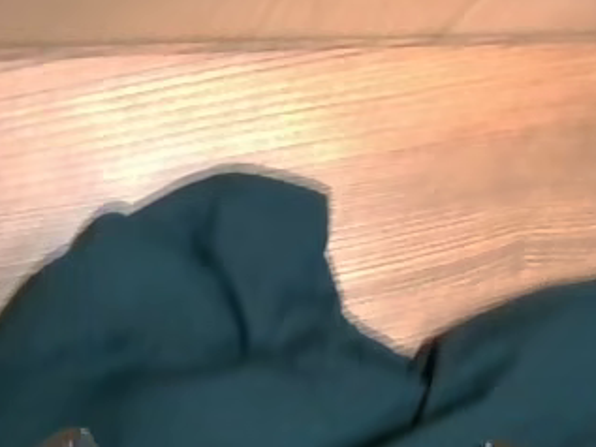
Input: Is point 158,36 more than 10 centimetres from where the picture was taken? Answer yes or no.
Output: Yes
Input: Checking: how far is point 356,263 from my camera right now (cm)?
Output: Around 38.6 centimetres
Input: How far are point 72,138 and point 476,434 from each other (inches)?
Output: Around 12.0 inches
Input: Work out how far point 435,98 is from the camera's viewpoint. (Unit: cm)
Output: Around 44.1 centimetres
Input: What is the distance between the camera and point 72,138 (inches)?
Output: Around 13.4 inches
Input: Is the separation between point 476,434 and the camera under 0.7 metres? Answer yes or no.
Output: Yes
